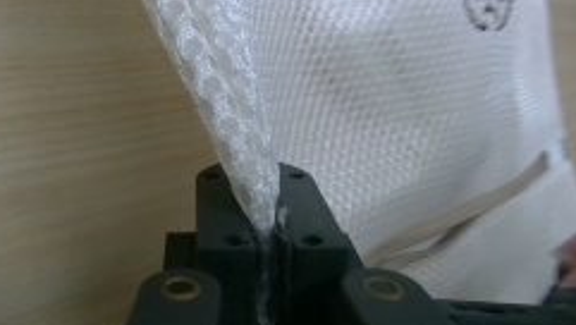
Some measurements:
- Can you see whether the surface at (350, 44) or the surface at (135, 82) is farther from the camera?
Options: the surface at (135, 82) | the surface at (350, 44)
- the surface at (350, 44)
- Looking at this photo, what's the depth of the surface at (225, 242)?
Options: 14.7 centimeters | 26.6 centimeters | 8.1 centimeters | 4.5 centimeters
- 8.1 centimeters
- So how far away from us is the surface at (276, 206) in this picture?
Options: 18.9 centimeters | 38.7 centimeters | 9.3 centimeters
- 9.3 centimeters
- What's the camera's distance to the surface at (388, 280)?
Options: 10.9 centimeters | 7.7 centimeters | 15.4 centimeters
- 7.7 centimeters
